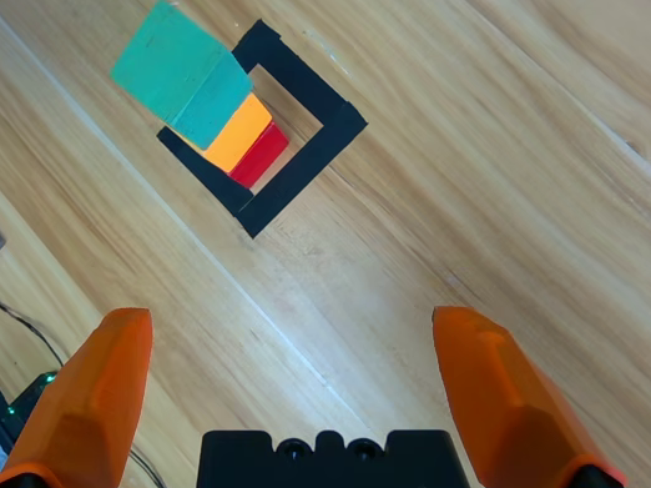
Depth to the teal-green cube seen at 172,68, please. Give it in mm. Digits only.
207

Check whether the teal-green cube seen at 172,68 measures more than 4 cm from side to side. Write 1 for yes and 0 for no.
1

